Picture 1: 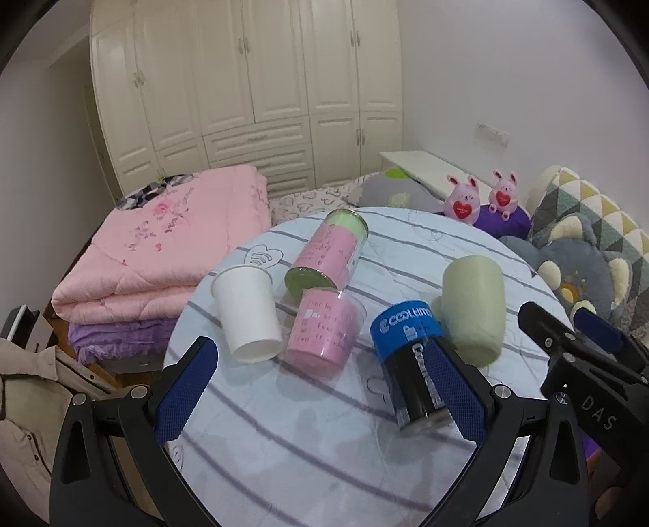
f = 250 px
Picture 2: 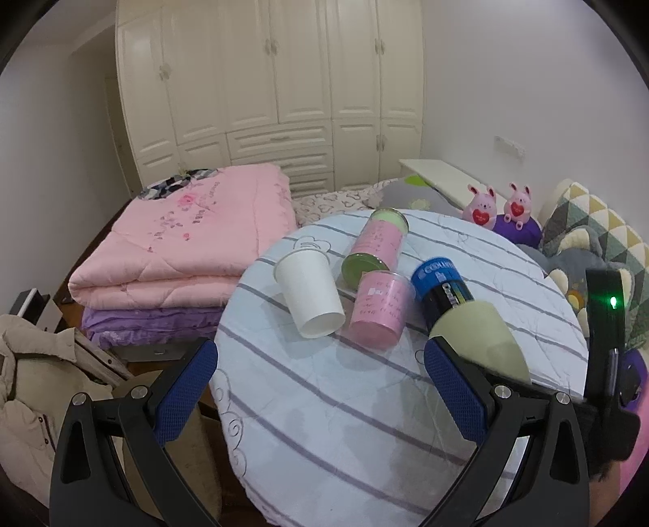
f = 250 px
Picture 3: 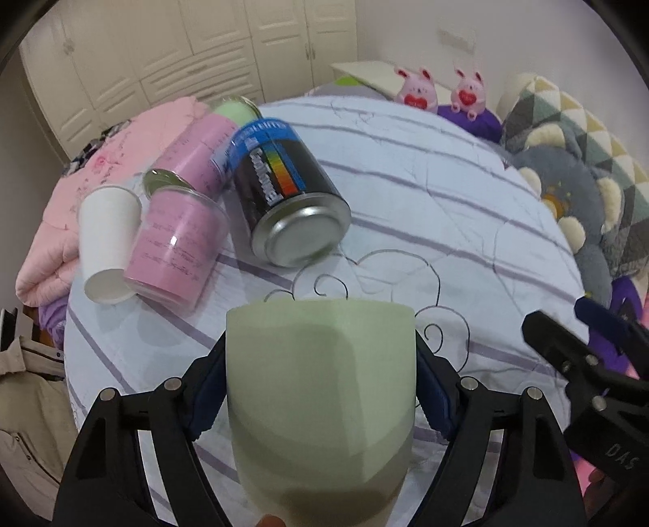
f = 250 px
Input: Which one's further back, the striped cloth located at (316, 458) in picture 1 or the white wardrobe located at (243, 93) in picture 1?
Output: The white wardrobe
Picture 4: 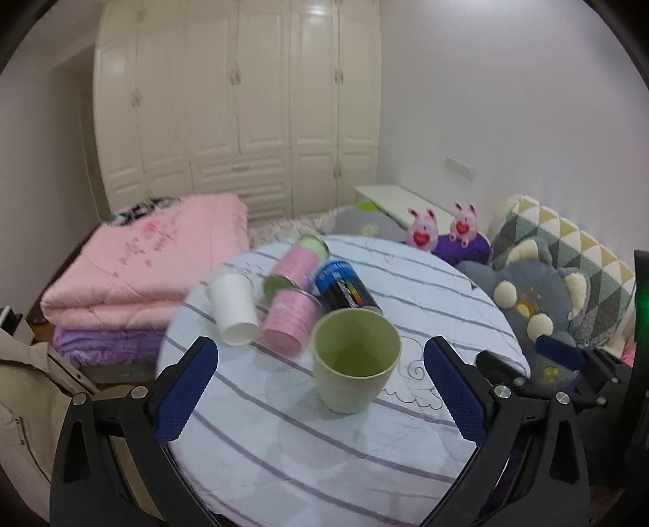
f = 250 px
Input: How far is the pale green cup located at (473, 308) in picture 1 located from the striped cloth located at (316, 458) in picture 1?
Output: Approximately 19.3 centimeters
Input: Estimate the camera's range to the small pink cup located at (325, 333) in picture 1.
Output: Approximately 20.8 centimeters
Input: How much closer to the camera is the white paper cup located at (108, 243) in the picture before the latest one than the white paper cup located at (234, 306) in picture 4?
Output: 16.7 centimeters
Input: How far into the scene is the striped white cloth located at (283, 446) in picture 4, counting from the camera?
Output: Approximately 20.2 centimeters
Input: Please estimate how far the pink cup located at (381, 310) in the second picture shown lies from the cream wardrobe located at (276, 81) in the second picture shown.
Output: Approximately 178.4 centimeters
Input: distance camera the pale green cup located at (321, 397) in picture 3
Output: Approximately 6.4 centimeters
